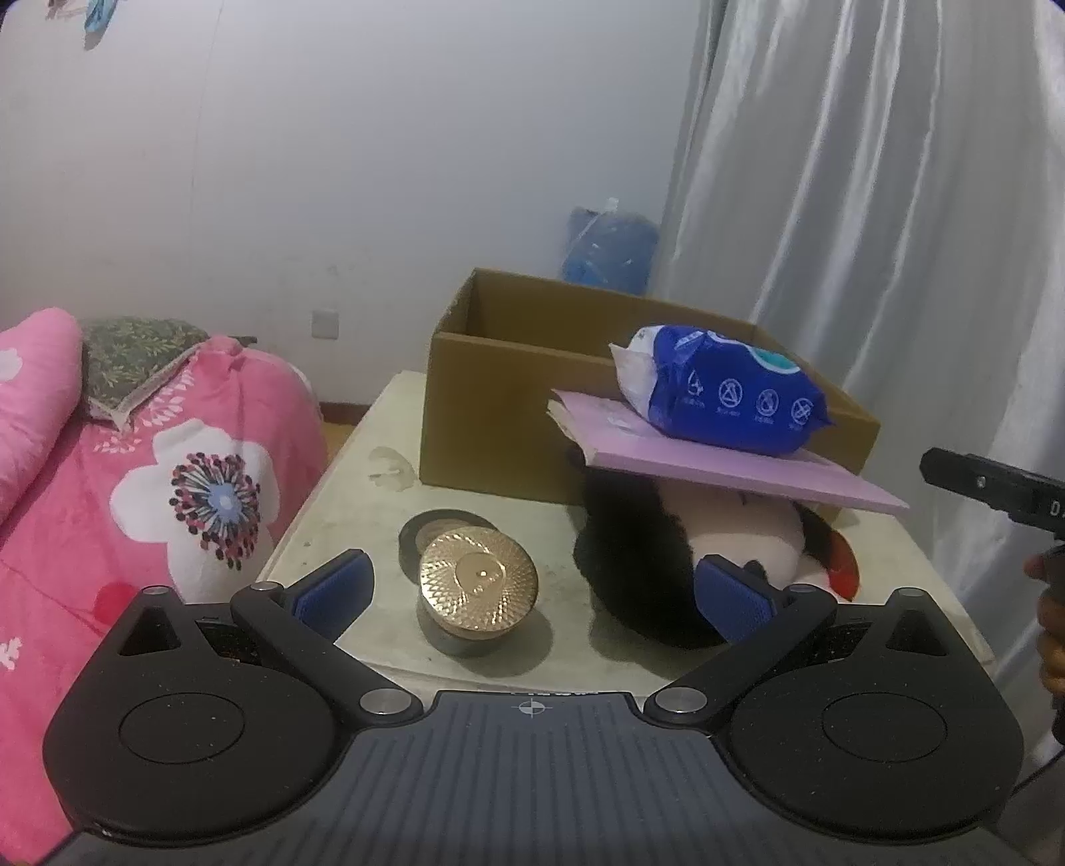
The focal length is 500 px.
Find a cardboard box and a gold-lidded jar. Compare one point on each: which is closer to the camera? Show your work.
Cardboard box: at (478, 410), depth ≈ 29.1 cm
Gold-lidded jar: at (478, 581), depth ≈ 20.7 cm
Comparison: 20.7 < 29.1
Answer: gold-lidded jar
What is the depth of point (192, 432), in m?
0.41
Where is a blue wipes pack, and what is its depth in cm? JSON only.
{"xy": [704, 386], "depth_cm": 23.2}
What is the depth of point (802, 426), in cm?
22.3
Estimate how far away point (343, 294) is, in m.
1.25
